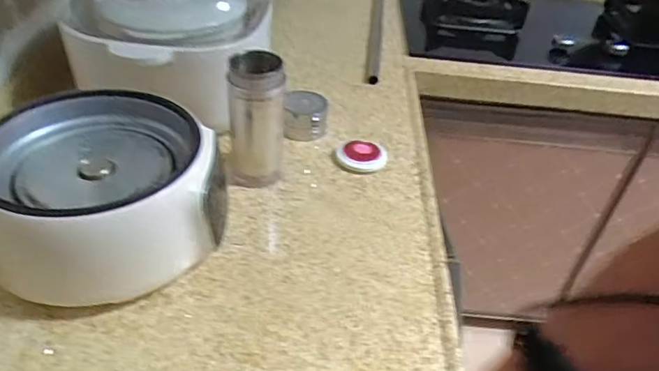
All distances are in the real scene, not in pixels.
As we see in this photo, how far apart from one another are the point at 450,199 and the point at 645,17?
589 millimetres

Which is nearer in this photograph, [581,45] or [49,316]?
[49,316]

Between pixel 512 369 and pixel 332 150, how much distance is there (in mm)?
450

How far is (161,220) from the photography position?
0.491 meters

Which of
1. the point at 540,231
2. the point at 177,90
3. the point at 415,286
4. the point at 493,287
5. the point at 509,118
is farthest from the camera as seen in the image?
the point at 493,287

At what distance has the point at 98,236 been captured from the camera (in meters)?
0.462

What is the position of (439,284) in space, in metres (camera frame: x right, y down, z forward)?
(0.120, 0.108, 0.576)

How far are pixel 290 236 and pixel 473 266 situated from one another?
803 mm

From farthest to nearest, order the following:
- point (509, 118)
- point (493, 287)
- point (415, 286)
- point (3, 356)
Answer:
point (493, 287) > point (509, 118) > point (415, 286) > point (3, 356)

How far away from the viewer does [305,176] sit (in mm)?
712

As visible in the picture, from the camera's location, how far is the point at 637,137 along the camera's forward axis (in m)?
1.031

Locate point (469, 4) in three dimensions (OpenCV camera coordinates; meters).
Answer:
(0.301, -0.390, 1.137)

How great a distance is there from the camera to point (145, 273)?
0.509 meters

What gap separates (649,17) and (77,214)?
1.228 meters

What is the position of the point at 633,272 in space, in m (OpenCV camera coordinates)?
(0.186, 0.053, 0.324)

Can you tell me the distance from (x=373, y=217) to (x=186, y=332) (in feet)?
0.862

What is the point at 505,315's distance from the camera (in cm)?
139.5

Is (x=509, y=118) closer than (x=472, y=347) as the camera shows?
Yes

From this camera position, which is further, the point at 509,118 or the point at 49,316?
the point at 509,118

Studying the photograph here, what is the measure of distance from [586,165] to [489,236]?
0.875 feet

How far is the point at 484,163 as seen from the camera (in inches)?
43.40

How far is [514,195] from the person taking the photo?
1.152 meters

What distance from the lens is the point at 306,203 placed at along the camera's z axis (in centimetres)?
67.3
